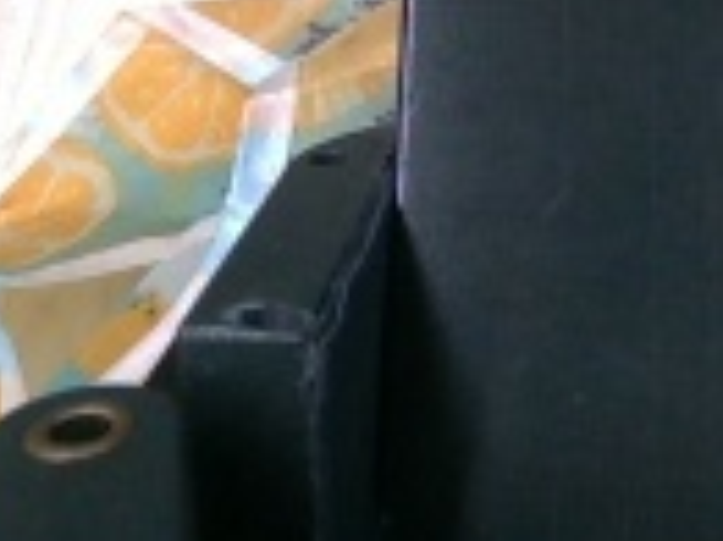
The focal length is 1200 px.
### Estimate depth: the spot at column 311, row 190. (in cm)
9.3

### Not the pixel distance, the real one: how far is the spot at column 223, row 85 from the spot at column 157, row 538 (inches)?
6.9

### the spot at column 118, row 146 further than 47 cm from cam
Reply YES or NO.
NO

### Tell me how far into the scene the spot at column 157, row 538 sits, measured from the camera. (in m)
0.063

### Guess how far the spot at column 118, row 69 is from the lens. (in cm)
23.9

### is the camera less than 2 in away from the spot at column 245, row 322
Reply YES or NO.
NO

